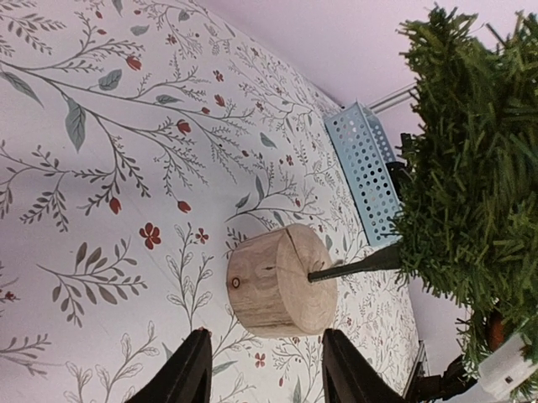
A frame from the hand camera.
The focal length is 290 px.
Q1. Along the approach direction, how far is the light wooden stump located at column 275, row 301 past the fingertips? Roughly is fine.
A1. 8 centimetres

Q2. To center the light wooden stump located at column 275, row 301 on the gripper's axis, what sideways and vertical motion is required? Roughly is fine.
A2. 1 centimetre right, 6 centimetres down

